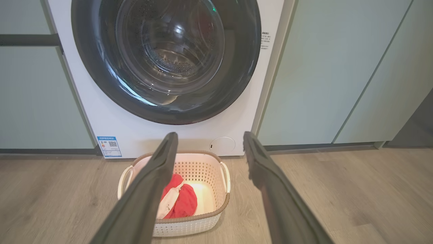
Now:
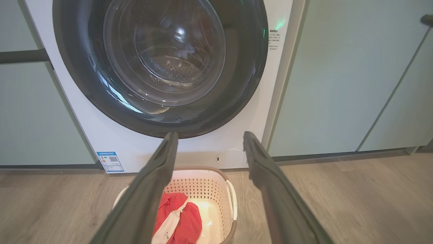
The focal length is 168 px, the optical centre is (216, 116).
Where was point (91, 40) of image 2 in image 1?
[103, 30]
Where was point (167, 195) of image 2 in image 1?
hidden
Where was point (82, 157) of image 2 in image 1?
[80, 142]
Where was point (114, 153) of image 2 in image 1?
[114, 138]
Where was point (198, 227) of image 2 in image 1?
[194, 204]
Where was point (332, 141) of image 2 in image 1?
[311, 133]
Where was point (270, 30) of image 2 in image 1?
[262, 32]
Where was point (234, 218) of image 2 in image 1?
[228, 191]
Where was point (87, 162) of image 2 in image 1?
[86, 147]
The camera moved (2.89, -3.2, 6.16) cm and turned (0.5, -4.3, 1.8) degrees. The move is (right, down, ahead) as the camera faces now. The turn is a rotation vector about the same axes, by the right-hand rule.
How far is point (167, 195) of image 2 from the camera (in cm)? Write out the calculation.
Same point in image 1: hidden, so can't triangulate
Depth by eye ≈ 49.2 cm
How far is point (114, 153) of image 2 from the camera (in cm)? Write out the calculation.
Same point in image 1: (114, 138)
Lens distortion: small
With the camera's turn undone = (114, 138) rotated by (-0.5, 4.3, -1.8) degrees = (131, 141)
Shift in x = 131 − 114 = 17 px
Pixels from centre = 131 − 216 = -85 px
Depth = (focal length × move right − pixels from centre × move ahead) / shift = (168 × 2.89 − (-85) × 6.16) / 17 = (485.52 − (-523.6)) / 17 = 1009.12 / 17 = 59.4 cm
